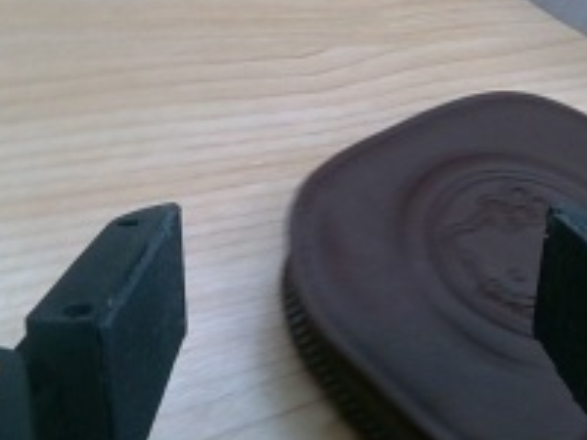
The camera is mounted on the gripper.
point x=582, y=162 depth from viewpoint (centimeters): 17
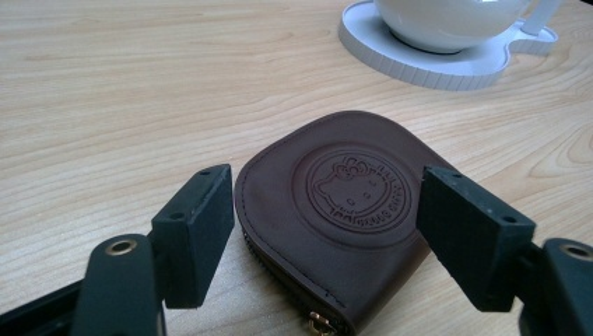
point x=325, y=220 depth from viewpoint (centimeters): 13
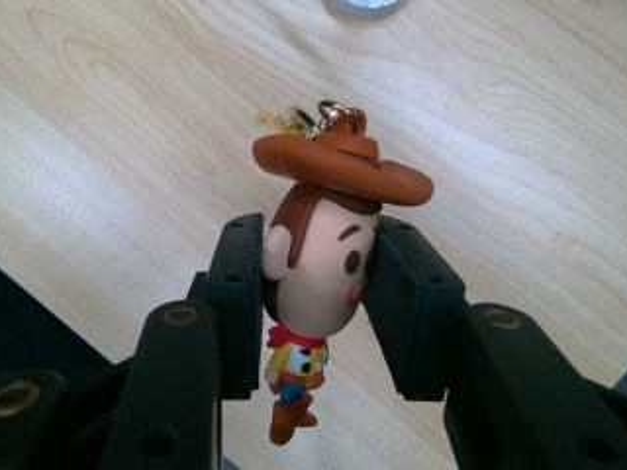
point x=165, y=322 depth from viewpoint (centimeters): 7
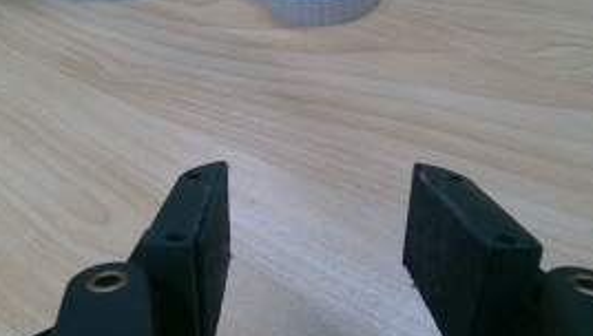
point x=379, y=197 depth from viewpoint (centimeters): 16
